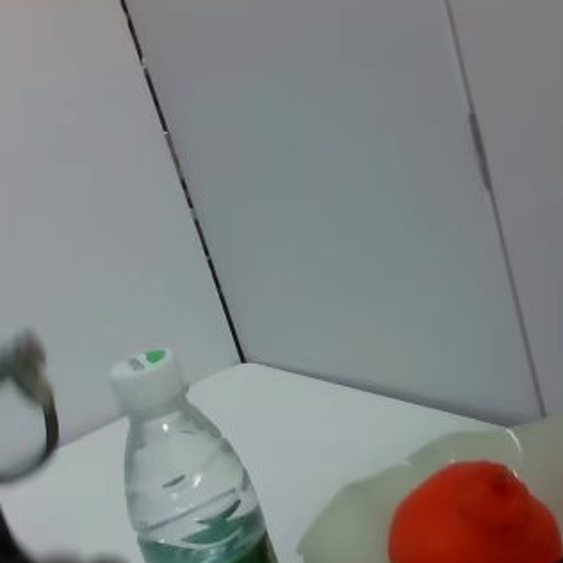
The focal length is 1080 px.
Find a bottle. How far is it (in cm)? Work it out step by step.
Location: (195, 506)
Edge pixels: (143, 554), (261, 510)
Apparent size = sqrt((261 - 143)^2 + (554 - 510)^2) = 126 px
Actual size: about 5.8 cm
Distance = focal length * actual size / apparent size = 1080 * 5.8 / 126 = 49.7 cm
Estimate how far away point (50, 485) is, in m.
0.895
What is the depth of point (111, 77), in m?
0.952
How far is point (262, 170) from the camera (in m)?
0.872
